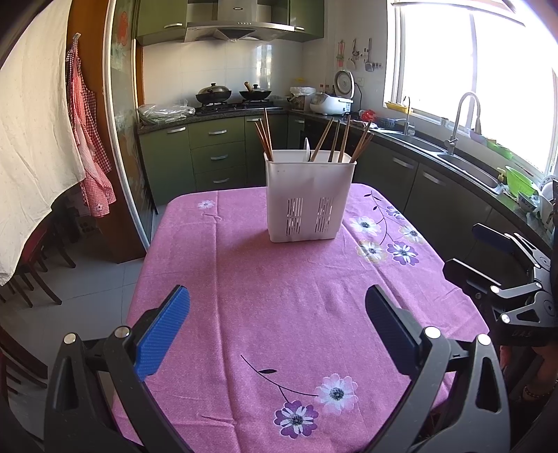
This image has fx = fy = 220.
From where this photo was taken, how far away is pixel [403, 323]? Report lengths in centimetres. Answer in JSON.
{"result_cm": 7.2}
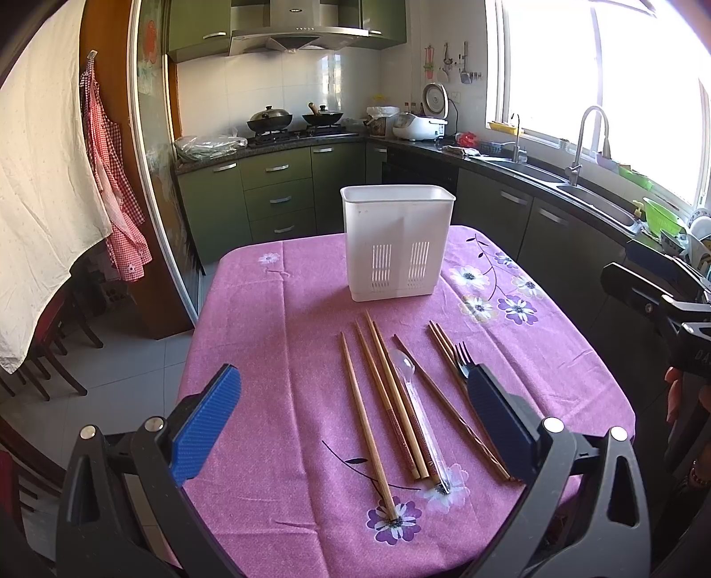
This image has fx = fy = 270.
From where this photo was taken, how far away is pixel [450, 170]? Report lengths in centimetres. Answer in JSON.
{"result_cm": 111.9}
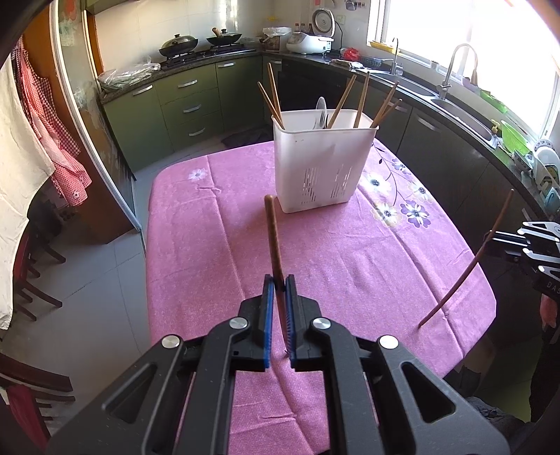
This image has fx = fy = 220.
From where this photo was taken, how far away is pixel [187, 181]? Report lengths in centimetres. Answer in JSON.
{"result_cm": 41.7}
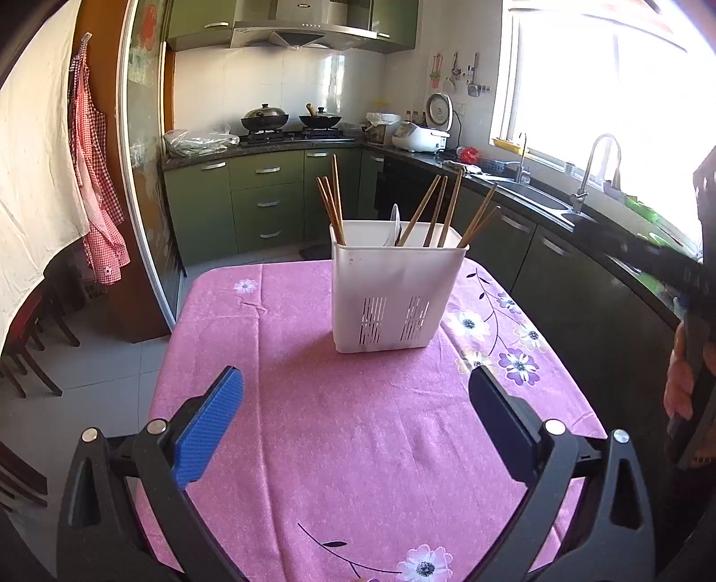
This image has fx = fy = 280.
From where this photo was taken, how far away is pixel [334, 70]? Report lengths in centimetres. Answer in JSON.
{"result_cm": 166.4}
